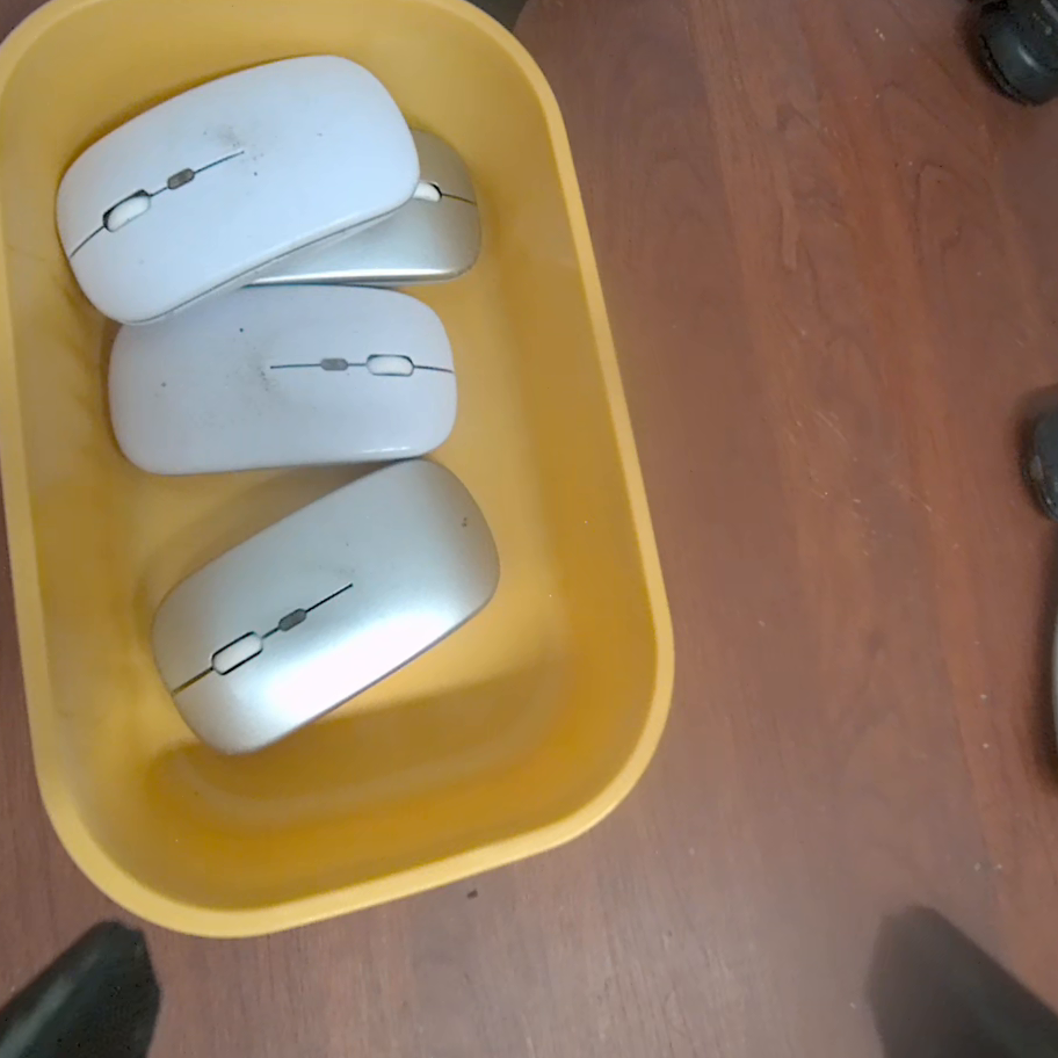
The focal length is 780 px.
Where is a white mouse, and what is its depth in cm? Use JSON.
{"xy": [273, 160], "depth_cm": 23.5}
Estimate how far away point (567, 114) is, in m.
0.328
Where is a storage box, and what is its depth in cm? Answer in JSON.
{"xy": [497, 745], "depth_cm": 26.9}
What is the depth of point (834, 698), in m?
0.309
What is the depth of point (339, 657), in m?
0.238
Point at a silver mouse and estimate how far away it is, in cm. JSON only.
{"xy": [372, 571], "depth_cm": 24.4}
